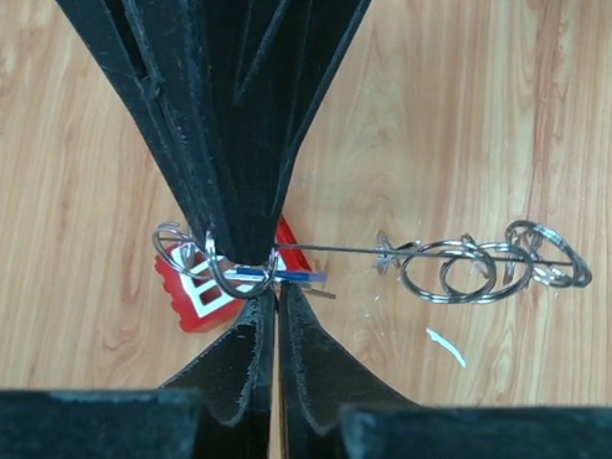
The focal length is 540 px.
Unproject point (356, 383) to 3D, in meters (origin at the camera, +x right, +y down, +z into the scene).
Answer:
(0.008, 0.024, 0.083)

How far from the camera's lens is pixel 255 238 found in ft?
0.389

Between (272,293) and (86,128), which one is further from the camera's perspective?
(86,128)

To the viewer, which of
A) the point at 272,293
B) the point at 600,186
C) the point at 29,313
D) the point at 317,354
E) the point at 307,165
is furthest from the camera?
the point at 29,313

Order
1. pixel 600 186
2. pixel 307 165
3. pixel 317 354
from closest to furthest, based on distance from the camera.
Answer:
1. pixel 317 354
2. pixel 600 186
3. pixel 307 165

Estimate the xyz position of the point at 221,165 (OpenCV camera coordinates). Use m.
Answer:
(-0.017, -0.013, 0.106)

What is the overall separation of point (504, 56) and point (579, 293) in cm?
17.1

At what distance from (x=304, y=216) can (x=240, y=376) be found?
12.68 inches

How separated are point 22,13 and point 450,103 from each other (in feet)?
1.389

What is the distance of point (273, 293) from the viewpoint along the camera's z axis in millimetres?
135

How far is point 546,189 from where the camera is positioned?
363mm

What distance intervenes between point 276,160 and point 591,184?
0.304 metres

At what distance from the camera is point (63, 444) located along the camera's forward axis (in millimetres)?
32

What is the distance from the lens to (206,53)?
94 mm

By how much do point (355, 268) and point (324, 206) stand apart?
52 millimetres

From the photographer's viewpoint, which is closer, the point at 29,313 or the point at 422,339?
the point at 422,339

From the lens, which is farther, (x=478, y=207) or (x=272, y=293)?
(x=478, y=207)

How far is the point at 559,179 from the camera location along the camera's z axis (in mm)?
362

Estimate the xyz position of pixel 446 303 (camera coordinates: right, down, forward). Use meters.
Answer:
(0.094, 0.050, 0.367)

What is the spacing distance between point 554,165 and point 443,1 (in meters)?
0.147

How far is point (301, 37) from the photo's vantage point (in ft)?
0.401

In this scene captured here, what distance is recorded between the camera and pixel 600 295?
1.130ft

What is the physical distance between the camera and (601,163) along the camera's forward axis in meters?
0.357
